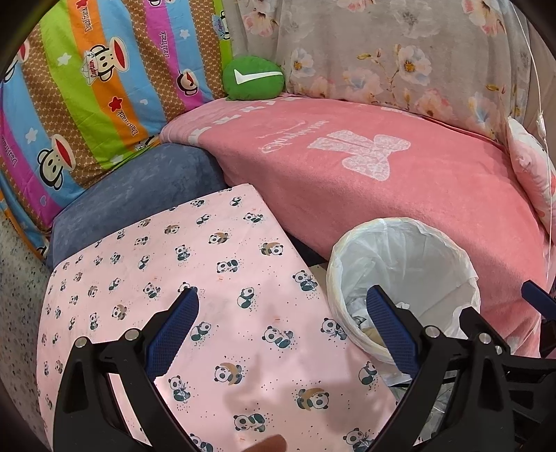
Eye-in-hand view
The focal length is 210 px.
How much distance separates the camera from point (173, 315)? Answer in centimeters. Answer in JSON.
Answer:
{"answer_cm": 8.3}
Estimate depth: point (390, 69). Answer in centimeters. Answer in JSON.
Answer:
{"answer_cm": 62.3}
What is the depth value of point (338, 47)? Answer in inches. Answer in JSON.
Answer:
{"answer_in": 26.9}
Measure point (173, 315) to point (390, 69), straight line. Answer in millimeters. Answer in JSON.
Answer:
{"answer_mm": 1017}
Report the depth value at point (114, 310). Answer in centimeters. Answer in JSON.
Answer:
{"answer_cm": 25.7}
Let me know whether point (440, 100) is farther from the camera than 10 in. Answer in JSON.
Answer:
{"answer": true}
